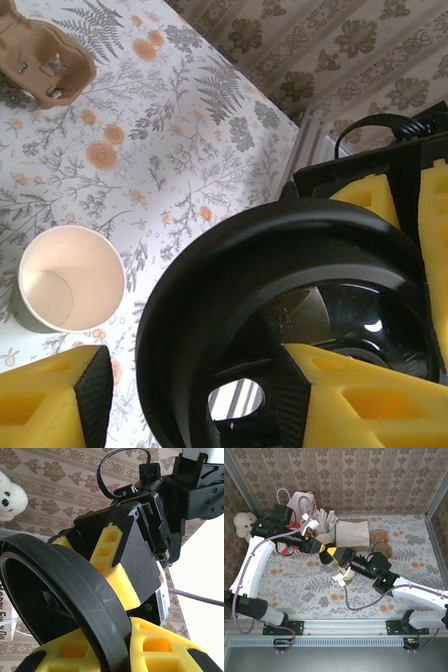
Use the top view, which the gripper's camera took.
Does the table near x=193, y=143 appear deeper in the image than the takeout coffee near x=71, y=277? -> yes
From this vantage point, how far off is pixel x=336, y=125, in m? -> 0.839 m
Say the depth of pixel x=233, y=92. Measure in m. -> 0.704 m
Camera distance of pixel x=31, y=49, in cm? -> 46.9 cm
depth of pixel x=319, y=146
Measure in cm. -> 80.1 cm
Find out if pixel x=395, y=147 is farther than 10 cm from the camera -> yes
